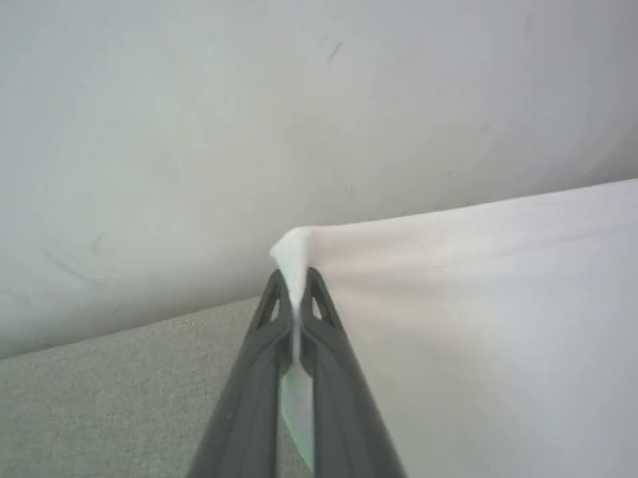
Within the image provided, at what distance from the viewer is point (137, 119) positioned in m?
0.205

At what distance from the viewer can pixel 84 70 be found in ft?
0.572

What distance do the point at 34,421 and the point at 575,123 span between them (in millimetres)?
464

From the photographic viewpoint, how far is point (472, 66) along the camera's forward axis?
0.747 ft

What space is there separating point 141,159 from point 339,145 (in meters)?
0.146

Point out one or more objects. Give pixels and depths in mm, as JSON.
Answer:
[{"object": "pale wall", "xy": [149, 133], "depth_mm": 214}]

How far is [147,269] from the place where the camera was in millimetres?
328

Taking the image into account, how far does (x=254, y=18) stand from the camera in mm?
174

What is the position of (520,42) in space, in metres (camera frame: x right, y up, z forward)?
(0.137, 0.133, 0.221)

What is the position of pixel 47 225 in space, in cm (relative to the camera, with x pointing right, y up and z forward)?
(-22.2, 1.1, 25.7)

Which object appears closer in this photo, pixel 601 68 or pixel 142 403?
pixel 142 403

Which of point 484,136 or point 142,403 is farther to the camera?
point 484,136

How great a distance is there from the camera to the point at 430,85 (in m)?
0.233

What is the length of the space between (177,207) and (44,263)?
5.64 inches

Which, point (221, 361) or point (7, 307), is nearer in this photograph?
point (221, 361)

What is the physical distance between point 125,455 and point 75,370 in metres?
0.072

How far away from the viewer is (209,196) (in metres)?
0.270

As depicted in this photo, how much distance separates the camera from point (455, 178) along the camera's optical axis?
1.049 ft
